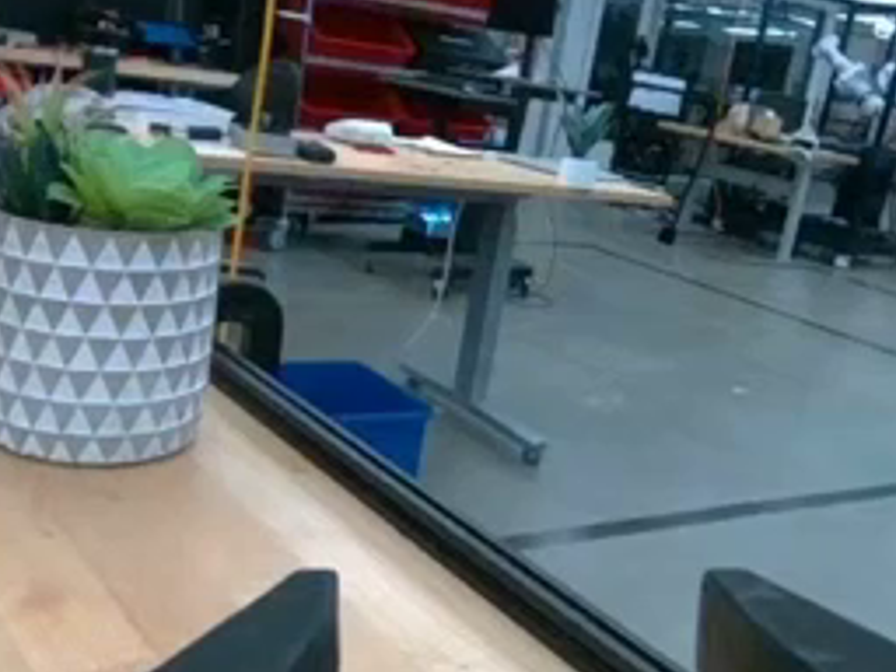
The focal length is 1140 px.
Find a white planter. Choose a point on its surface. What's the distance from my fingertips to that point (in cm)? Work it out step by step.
Where the fingertips would meet: at (514, 613), depth: about 10.9 cm
White planter: at (92, 295), depth: about 56.2 cm
Ahead = object depth - fingertip depth = 56.2 - 10.9 = 45.3 cm
Right of the fingertips: about -16.5 cm
Down from the fingertips: about -8.0 cm
Straight-line distance = sqrt(ahead^2 + right^2 + down^2) = sqrt(45.3^2 + (-16.5)^2 + (-8.0)^2) = 48.9 cm
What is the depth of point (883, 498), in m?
3.200
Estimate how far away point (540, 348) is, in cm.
416.6
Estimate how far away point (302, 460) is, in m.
0.654
